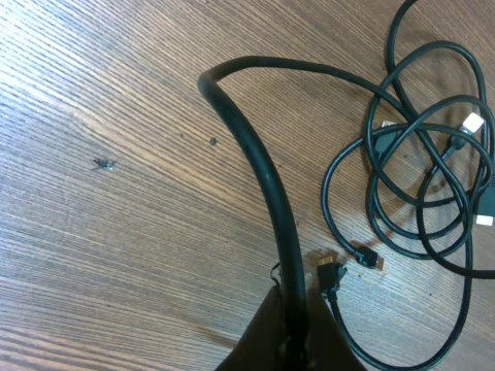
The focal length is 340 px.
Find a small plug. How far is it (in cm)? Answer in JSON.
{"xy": [488, 200], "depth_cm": 32.3}
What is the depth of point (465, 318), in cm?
34.7
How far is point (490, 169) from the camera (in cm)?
30.3
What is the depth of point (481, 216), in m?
0.33
